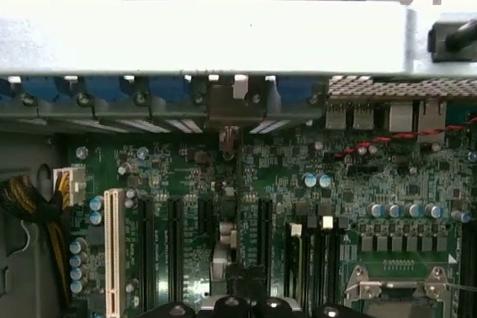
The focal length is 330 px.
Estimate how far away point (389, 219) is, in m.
0.229
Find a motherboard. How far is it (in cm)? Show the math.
Position in the image: (345, 223)
Edges: (71, 225), (462, 237)
Apparent size = √((462 - 71)² + (237 - 225)²) = 391 px
Physical size ≈ 27.4 cm
Distance from the camera = focal length × physical size / apparent size = 330 × 27.4 / 391 = 23.1 cm
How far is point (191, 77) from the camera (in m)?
0.115
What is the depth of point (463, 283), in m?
0.231
